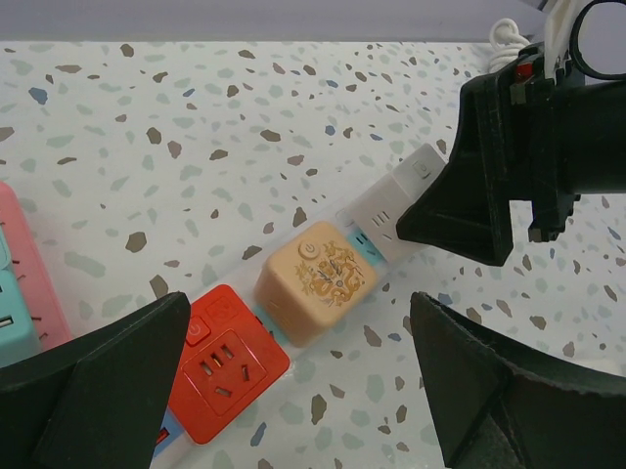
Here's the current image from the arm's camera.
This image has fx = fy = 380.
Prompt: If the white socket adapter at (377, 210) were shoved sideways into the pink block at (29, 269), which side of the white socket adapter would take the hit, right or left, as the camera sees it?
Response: left

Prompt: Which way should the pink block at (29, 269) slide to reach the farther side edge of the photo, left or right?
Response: right

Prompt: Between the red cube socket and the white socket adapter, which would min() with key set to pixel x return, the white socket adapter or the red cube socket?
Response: the red cube socket

